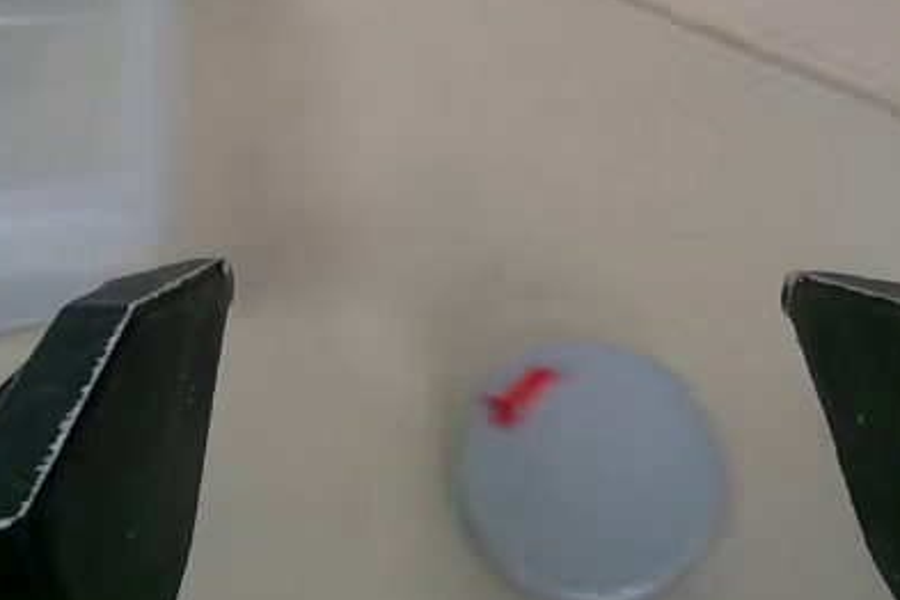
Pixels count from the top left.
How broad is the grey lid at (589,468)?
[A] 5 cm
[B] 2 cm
A
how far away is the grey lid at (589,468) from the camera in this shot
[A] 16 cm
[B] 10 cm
A
